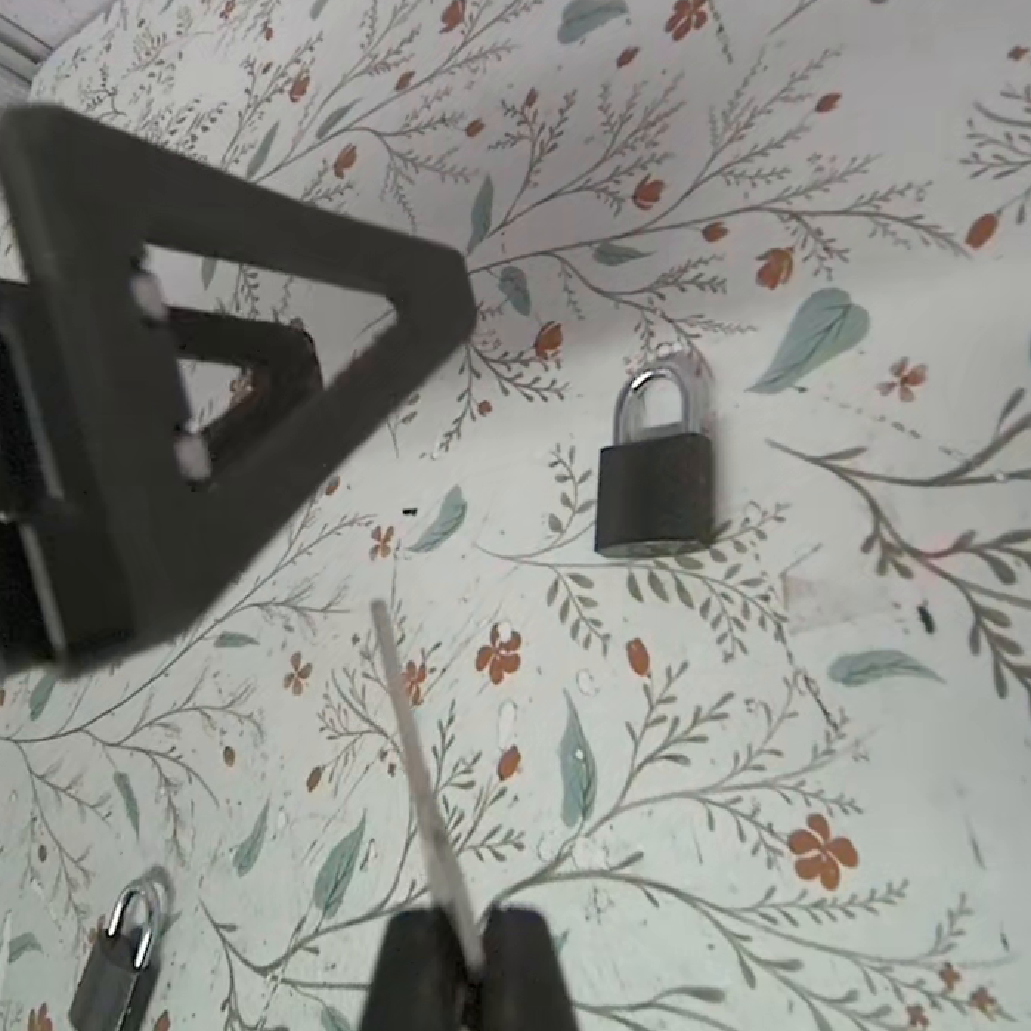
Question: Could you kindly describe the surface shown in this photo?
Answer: It is a pale surface patterned with orange flowers, green leaves and thin branching stems.

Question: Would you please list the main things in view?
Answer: There are two dark padlocks with silver shackles, a thin stick-like item held between dark gripper fingers, and a large dark triangular frame at the left.

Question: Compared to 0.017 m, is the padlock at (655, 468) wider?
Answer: Yes.

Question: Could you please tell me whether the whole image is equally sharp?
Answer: No, the image is somewhat soft overall, and the dark parts close to the camera look blurrier.

